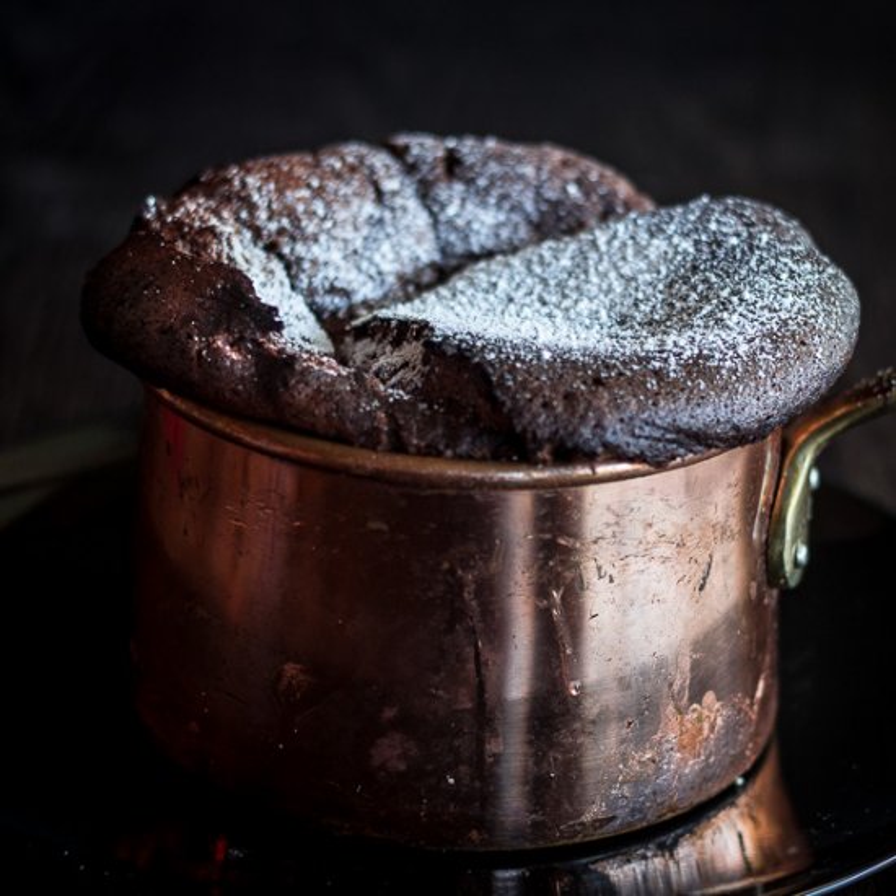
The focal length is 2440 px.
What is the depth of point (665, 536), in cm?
45.6
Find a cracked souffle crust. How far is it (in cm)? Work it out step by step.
Position in the image: (474, 305)
Edge pixels: (90, 279), (852, 331)
Apparent size = √((852 − 90)² + (331 − 279)²) = 764 px
True size ≈ 15.0 cm
Distance = focal length × true size ÷ apparent size = 2440 × 15.0 ÷ 764 = 47.9 cm
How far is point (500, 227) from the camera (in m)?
0.544
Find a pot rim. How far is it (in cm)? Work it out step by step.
Position in the image: (409, 461)
Edge pixels: (150, 398), (737, 447)
Apparent size = √((737 − 150)² + (447 − 398)²) = 589 px
True size ≈ 10.6 cm
Distance = focal length × true size ÷ apparent size = 2440 × 10.6 ÷ 589 = 43.9 cm
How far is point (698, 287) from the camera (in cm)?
48.8
